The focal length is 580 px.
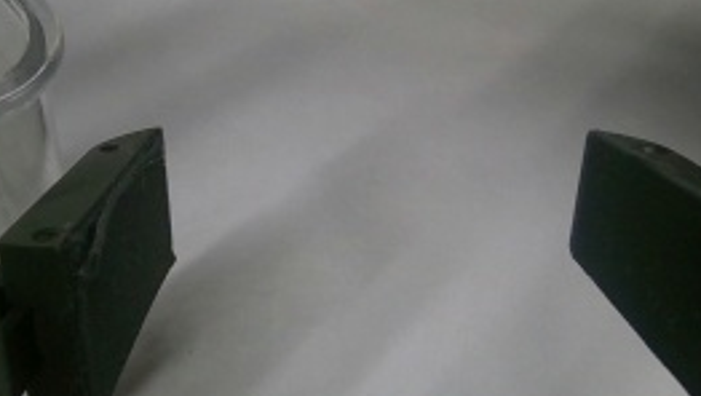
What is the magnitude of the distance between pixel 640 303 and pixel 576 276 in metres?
0.081

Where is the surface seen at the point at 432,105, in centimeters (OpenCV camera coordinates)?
(2.5, -2.8, 17.8)

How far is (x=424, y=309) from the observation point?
0.484 ft

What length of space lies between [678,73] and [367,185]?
0.469ft

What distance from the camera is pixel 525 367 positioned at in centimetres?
14.9

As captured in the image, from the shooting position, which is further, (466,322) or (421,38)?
(421,38)

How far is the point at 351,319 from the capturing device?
0.140 metres

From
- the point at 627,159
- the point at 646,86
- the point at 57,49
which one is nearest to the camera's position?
the point at 627,159

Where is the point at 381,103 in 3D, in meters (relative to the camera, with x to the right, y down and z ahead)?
(0.009, -0.028, 0.173)

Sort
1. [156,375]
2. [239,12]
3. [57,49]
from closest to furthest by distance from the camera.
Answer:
[156,375] < [57,49] < [239,12]

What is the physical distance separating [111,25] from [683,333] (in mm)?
149

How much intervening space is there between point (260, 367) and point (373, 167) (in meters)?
0.062

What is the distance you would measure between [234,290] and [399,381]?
0.143 ft

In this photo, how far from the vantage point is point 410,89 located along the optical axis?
178 millimetres

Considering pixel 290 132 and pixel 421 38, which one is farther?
pixel 421 38

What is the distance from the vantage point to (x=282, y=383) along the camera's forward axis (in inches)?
5.07

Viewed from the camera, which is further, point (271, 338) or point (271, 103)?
point (271, 103)

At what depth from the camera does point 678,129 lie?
0.209m

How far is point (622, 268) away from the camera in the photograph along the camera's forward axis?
91 millimetres

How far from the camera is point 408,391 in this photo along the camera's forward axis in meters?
0.137

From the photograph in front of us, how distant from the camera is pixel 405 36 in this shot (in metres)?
0.188

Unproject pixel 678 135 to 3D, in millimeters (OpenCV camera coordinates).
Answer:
(113, -22, 207)

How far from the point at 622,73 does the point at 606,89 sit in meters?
0.013
